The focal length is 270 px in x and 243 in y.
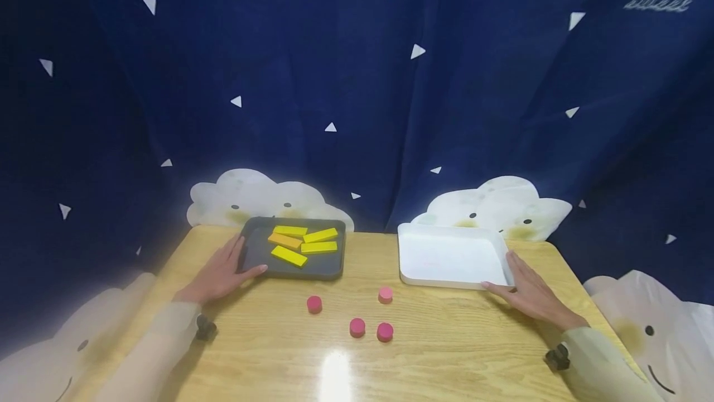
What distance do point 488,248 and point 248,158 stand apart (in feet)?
2.09

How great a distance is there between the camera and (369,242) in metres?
0.71

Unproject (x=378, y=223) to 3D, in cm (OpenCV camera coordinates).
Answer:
(6.6, 6.8, 71.6)

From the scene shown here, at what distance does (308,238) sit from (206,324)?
0.30 meters

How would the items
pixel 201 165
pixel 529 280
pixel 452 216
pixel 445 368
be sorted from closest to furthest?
pixel 445 368
pixel 529 280
pixel 201 165
pixel 452 216

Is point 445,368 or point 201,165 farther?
point 201,165

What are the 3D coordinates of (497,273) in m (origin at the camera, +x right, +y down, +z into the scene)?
(0.345, 0.193, 0.641)

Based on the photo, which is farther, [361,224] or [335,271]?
[361,224]

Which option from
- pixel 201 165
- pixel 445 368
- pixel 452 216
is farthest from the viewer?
pixel 452 216

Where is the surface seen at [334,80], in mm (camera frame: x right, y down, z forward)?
(-33, -232, 465)

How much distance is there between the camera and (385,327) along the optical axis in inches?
20.06

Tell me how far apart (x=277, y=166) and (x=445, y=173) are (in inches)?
14.93

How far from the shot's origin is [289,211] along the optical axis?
2.331 ft

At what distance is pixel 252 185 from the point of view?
0.63 meters

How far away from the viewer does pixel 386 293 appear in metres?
0.57

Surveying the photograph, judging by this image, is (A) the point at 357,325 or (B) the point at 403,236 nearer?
(A) the point at 357,325

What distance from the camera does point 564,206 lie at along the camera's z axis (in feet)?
2.07

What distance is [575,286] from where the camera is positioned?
615 mm

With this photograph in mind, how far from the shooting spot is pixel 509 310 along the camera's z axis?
1.861ft

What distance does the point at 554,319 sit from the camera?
47.0cm

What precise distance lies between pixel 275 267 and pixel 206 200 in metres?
0.26

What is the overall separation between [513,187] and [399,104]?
348 mm

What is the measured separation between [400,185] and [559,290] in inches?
17.65
